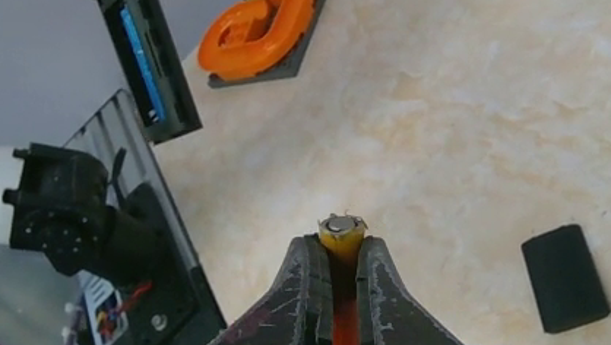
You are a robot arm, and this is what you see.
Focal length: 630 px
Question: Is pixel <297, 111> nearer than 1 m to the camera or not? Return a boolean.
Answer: true

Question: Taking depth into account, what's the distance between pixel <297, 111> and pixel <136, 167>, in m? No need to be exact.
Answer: 0.23 m

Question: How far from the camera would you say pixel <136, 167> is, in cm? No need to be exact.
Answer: 74 cm

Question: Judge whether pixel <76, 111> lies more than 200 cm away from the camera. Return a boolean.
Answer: false

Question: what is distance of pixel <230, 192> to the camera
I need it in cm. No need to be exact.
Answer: 61 cm

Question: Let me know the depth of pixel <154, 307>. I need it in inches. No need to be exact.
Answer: 23 in

